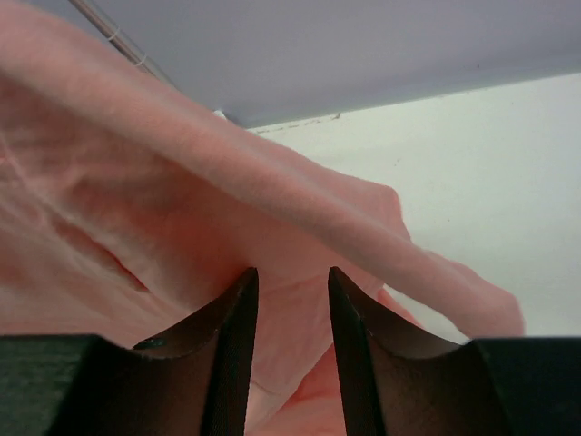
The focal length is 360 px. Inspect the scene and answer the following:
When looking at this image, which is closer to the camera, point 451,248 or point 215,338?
point 215,338

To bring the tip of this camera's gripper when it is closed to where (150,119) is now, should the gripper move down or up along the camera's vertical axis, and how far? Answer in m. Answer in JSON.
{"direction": "up", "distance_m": 0.052}

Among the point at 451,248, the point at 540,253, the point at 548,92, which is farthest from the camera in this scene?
the point at 548,92

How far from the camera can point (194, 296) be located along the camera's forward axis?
14.6cm

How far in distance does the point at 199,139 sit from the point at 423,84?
548mm

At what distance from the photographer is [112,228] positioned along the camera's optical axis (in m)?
0.139

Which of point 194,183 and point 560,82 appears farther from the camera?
point 560,82

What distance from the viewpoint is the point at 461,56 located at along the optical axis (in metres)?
0.524

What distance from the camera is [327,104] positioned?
25.66 inches

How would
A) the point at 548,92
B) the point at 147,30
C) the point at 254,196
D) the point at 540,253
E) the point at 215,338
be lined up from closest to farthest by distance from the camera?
the point at 215,338 → the point at 254,196 → the point at 540,253 → the point at 548,92 → the point at 147,30

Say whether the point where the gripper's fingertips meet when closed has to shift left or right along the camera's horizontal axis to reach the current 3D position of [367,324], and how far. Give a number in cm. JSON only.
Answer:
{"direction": "right", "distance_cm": 1.8}

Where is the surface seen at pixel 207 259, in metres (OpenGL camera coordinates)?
(-0.038, -0.015, -0.150)

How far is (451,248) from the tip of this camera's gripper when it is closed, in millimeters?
333

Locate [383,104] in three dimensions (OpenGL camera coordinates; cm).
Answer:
(14.2, 19.6, -58.9)

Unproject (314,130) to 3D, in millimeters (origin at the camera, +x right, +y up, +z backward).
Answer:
(30, 165, -631)

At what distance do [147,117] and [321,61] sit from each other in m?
0.530

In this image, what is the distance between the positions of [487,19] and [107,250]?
1.778 feet

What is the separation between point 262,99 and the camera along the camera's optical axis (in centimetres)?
68.9

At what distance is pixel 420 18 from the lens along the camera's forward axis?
1.603 ft

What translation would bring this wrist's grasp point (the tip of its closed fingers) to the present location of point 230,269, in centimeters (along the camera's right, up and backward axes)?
(-2.8, -0.2, -0.5)

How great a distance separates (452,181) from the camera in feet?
1.535

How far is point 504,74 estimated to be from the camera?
1.688 ft

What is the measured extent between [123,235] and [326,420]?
1.018 feet

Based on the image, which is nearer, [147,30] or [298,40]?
[298,40]

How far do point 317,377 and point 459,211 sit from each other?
263 mm

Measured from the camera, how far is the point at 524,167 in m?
0.435

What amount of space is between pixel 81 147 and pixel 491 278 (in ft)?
1.319
